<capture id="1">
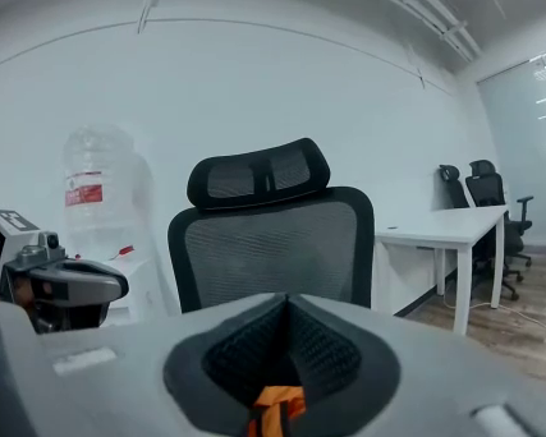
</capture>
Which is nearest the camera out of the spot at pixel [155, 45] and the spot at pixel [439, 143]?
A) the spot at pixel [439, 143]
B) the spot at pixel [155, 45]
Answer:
B
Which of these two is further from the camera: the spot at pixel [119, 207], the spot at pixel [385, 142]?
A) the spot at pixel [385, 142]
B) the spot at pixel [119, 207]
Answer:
A
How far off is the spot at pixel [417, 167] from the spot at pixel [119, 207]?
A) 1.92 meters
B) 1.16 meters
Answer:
A
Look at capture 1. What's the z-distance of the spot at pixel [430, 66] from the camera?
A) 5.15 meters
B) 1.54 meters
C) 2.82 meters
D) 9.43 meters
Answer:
B
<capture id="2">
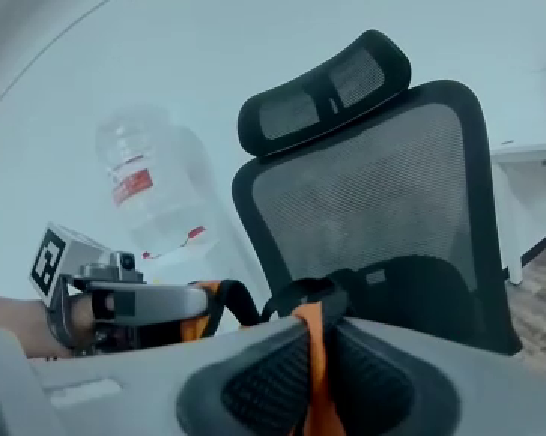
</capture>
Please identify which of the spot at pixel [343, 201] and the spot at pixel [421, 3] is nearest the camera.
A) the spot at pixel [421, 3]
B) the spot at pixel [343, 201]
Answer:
B
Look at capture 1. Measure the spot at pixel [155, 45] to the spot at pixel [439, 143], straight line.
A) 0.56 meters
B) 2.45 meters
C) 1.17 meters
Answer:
B
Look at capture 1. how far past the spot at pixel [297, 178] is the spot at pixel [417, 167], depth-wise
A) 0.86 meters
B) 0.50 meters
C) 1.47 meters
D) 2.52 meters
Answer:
A
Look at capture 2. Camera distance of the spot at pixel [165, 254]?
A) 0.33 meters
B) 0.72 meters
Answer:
B
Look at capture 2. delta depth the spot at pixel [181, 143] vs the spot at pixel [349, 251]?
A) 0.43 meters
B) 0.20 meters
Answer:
A
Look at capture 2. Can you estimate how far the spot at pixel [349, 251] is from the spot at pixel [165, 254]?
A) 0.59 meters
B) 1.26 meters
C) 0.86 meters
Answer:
A
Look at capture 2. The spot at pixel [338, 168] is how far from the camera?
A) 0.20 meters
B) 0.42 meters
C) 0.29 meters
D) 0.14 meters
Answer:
B
